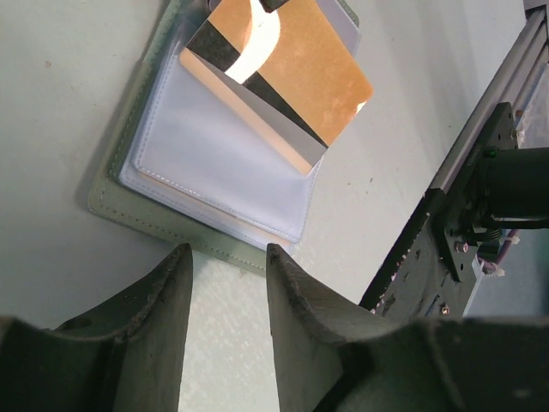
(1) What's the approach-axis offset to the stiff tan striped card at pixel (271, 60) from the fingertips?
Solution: Roughly 6.1 centimetres ahead of the tips.
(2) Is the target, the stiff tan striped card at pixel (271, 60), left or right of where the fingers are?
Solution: Confirmed: right.
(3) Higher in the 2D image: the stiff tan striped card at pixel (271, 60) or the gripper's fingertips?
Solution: In the 2D image, the stiff tan striped card at pixel (271, 60) appears higher than the gripper's fingertips.
